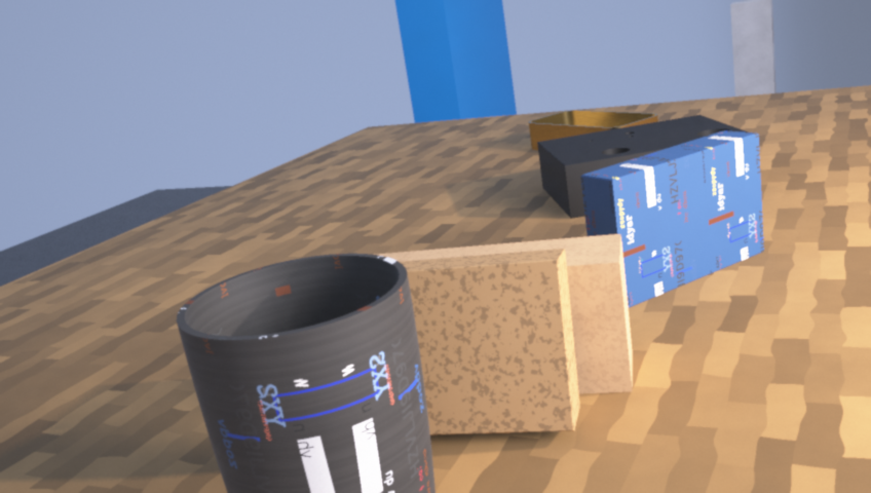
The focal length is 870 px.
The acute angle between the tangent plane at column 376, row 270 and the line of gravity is 0°.
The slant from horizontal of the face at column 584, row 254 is 0°.
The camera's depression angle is 17°.
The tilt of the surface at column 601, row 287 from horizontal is 90°.
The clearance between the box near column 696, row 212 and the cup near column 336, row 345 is 21 cm.
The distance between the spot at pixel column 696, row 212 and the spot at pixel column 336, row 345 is 34 cm.
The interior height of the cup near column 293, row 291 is 10 cm.
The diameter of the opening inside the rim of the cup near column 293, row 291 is 8 cm.
